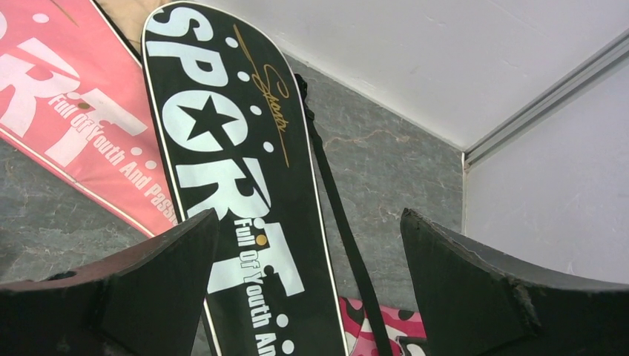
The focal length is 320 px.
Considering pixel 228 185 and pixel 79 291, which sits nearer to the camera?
pixel 79 291

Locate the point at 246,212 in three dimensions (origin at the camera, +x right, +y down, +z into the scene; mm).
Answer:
(-74, 37, 359)

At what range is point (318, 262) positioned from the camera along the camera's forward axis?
37.9cm

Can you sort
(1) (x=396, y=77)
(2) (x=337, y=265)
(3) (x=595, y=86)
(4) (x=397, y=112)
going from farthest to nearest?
(4) (x=397, y=112) > (1) (x=396, y=77) > (3) (x=595, y=86) > (2) (x=337, y=265)

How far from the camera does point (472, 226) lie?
1.866 feet

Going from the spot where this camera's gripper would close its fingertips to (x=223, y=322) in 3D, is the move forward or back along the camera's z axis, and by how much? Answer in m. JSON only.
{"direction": "forward", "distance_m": 0.147}

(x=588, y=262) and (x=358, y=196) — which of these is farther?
(x=358, y=196)

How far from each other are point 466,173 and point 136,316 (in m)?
0.662

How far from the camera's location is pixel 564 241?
0.409 m

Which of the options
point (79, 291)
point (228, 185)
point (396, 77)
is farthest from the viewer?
point (396, 77)

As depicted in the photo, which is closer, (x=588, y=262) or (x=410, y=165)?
(x=588, y=262)

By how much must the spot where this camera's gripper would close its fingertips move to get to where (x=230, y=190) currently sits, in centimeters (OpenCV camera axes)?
(-9.2, -0.4, 21.5)

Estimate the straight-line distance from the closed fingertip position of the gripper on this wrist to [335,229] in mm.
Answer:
313

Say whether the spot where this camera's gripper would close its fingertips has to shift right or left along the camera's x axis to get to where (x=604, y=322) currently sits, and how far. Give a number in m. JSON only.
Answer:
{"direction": "right", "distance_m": 0.047}

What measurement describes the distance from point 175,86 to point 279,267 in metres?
0.256

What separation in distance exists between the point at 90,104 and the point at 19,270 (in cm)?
19.2

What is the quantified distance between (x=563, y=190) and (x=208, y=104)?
1.634 ft

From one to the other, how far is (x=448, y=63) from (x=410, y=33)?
87mm

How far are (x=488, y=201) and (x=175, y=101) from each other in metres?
0.533

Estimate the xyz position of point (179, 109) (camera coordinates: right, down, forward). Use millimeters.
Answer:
(-161, -84, 385)

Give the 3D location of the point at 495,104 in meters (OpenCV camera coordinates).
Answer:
(0.339, -0.138, 0.590)

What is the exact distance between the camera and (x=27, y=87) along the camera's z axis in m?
0.368

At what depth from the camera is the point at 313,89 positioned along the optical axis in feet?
1.932

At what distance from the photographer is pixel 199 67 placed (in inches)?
17.12

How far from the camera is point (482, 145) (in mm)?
648

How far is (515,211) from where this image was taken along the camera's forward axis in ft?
1.659

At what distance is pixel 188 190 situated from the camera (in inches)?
13.59
